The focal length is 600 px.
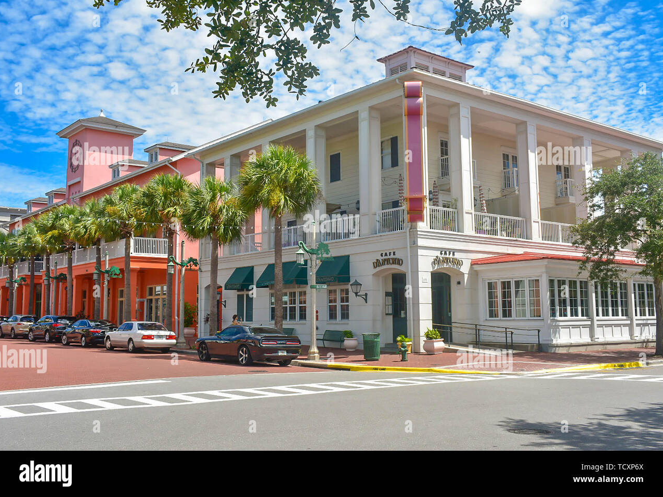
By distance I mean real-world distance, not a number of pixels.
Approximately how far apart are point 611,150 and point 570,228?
8.47 m

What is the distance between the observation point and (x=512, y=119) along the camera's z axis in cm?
2921

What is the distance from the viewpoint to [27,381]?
16.6 m

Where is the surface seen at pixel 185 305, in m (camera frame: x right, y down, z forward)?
(-9.56, 3.76, 39.50)

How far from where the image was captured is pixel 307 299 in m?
29.7

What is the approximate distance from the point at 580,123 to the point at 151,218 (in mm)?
23012

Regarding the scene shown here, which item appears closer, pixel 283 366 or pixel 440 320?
pixel 283 366

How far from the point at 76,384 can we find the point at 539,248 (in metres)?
21.7

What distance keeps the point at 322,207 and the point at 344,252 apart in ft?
14.5

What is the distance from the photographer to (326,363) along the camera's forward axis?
2123 centimetres

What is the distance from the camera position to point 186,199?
1136 inches

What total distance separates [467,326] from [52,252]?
33.8 m

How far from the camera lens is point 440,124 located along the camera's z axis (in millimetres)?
30206

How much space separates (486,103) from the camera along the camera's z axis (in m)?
27.7

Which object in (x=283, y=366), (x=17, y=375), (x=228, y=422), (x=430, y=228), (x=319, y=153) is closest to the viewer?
(x=228, y=422)

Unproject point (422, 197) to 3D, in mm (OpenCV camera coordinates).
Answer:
(3606, -2008, 23923)

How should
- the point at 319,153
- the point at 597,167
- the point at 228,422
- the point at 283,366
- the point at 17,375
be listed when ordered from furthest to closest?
the point at 597,167 > the point at 319,153 > the point at 283,366 > the point at 17,375 > the point at 228,422

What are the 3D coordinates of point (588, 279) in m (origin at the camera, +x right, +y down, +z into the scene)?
(10.39, 1.25, 24.38)

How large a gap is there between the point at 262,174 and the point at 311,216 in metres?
4.91

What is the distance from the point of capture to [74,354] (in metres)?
27.1

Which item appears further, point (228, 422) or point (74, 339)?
point (74, 339)

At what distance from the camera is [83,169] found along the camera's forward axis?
55272 mm

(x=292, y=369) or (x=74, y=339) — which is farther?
(x=74, y=339)
